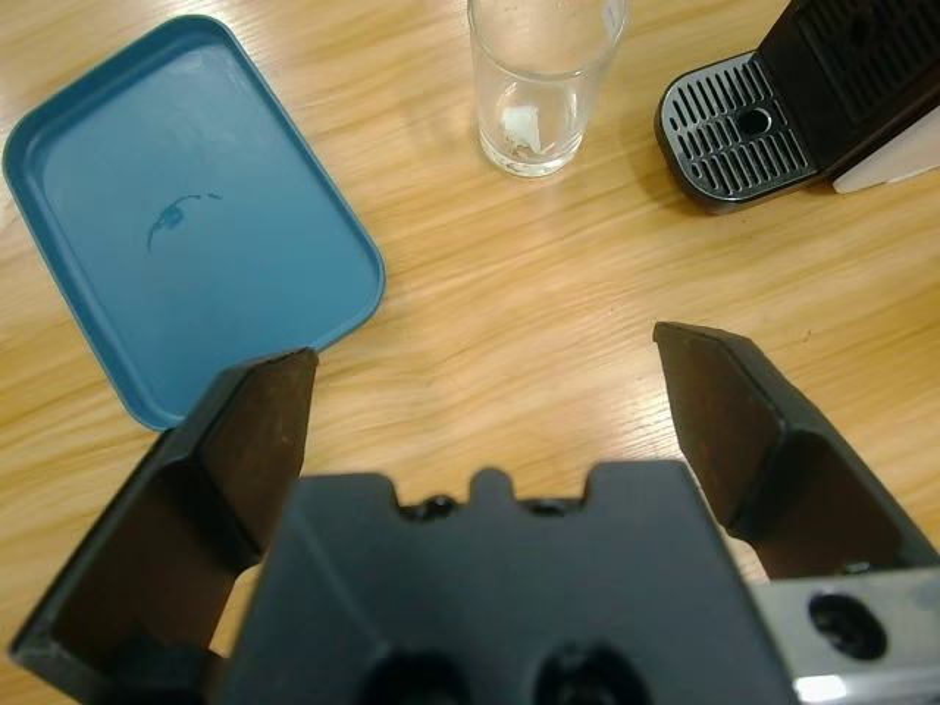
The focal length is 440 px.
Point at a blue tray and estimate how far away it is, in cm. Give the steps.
Position in the image: (203, 248)
Edges: (67, 300), (306, 145)
Apparent size = √((306 − 67)² + (300 − 145)²) = 285 px
Actual size ≈ 17.1 cm
Distance = focal length × actual size ÷ apparent size = 440 × 17.1 ÷ 285 = 26.4 cm
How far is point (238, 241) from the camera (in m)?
0.266
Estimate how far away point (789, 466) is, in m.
0.073
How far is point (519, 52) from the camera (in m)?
0.238
